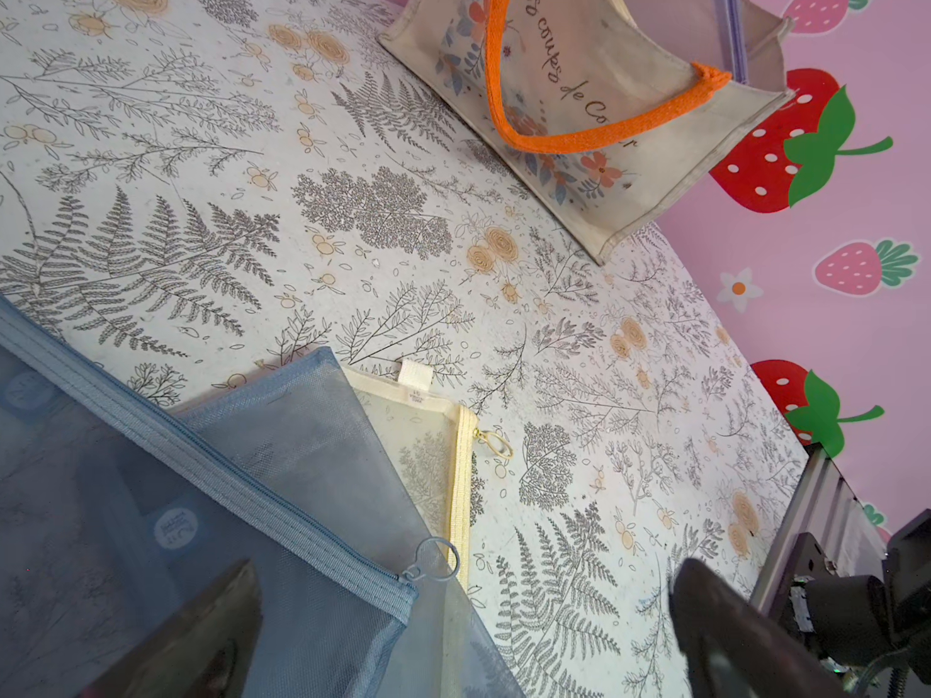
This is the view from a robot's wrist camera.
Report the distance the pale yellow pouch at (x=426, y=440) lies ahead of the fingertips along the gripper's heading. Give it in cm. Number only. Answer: 14.2
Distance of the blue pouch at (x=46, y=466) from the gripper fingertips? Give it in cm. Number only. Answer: 18.6
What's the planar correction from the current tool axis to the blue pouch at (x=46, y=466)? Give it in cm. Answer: left: 17.1, down: 3.2
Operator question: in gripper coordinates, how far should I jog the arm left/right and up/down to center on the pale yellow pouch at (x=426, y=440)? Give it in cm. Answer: left: 2.9, down: 8.4
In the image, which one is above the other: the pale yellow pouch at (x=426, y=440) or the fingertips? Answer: the pale yellow pouch at (x=426, y=440)
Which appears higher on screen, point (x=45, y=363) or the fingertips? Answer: point (x=45, y=363)
